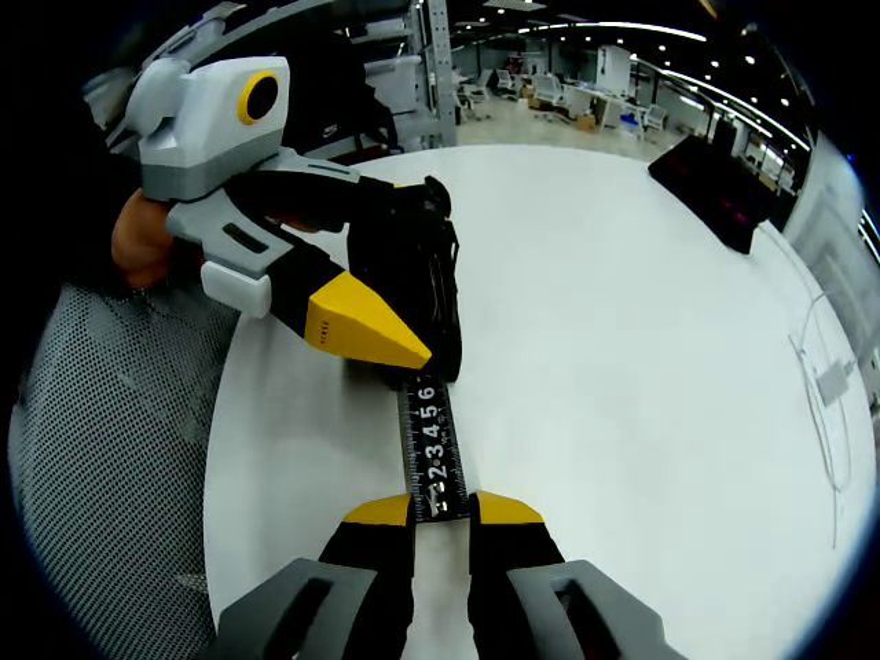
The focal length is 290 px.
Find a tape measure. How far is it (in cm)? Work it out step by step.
Location: (432, 459)
Opposite edges: (403, 452), (457, 442)
Size in pixels = √((457 - 403)² + (452 - 442)²) = 55 px
Real size ≈ 2.3 cm
Depth = focal length × real size / size in pixels = 290 × 2.3 / 55 = 12.1 cm
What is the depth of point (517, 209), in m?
0.246
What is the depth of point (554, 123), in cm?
258.3
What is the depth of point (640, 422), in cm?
13.4
